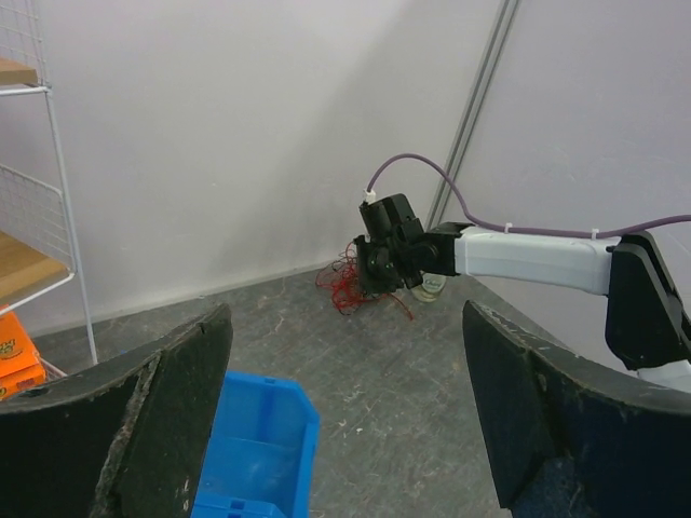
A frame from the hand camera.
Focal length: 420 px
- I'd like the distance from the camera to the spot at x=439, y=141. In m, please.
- About 0.969m.
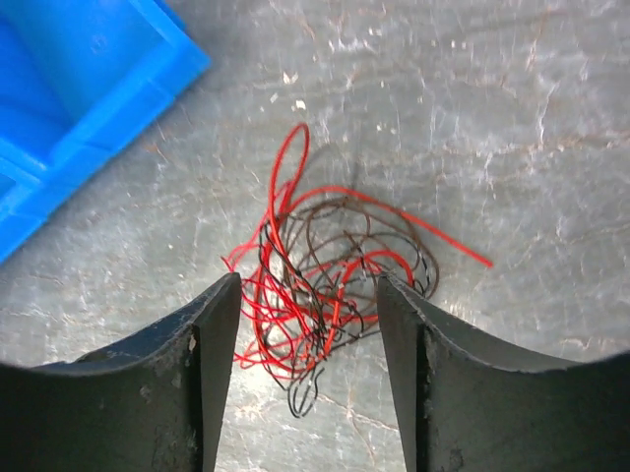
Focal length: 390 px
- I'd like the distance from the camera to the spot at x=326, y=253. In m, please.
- About 0.284m.
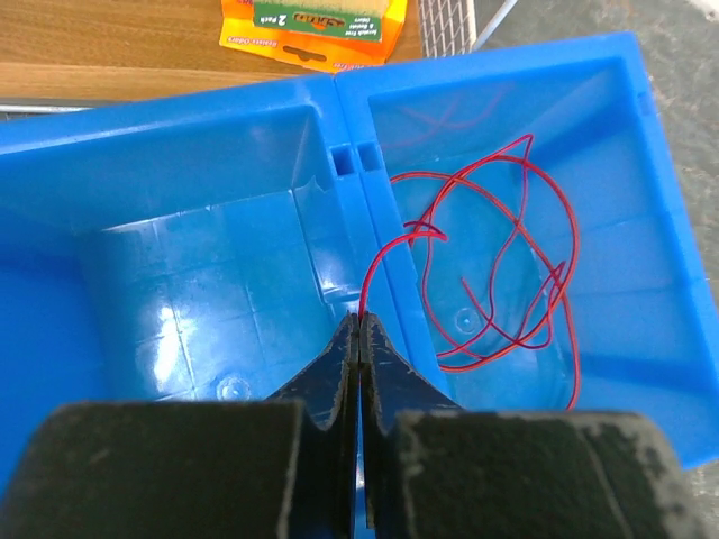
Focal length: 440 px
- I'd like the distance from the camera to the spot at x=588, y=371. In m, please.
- About 0.281m.
